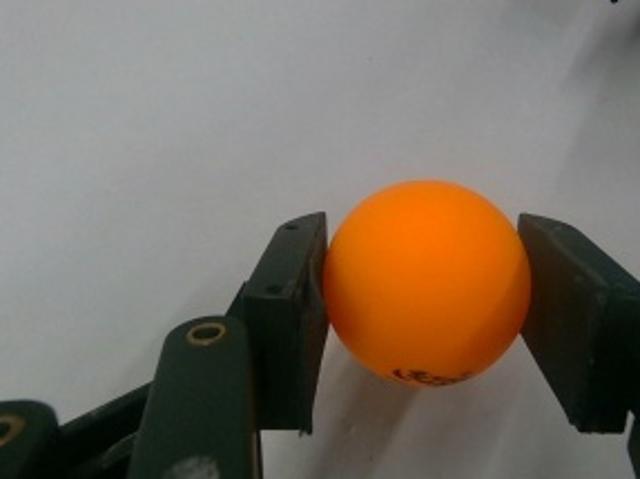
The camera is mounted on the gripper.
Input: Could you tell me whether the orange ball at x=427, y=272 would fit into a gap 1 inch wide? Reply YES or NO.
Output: NO.
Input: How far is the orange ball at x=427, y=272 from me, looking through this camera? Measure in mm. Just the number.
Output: 79
